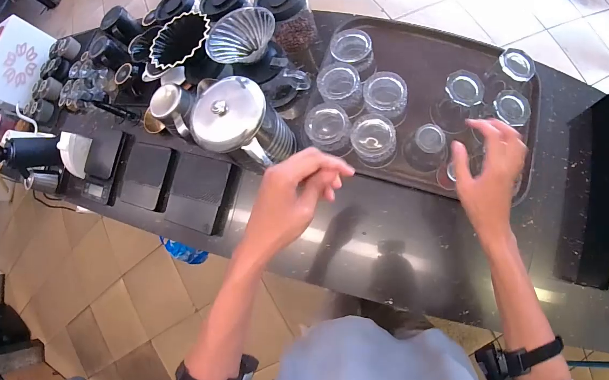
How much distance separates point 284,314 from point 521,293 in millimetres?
1253

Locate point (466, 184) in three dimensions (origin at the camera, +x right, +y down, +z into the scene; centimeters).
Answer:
(19.9, -1.1, 37.9)

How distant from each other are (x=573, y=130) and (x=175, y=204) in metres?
0.902

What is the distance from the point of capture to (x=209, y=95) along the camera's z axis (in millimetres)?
478

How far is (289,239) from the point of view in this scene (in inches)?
13.81

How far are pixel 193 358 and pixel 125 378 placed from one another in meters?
2.101

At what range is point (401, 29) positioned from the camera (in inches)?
26.11

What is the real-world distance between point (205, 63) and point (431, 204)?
0.622m

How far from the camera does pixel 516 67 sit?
484mm

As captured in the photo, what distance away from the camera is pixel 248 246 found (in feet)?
1.126

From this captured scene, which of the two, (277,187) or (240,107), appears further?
(240,107)

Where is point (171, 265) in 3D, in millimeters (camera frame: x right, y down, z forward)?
(-743, 390, 1709)

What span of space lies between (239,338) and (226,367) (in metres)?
0.040

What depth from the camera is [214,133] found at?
47.3 centimetres

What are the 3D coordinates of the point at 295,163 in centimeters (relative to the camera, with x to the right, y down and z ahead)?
(-1.0, -2.7, 34.9)

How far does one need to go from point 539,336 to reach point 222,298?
1.303ft

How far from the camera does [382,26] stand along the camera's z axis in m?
0.674

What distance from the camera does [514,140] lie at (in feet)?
1.199

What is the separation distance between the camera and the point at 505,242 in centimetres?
35.7
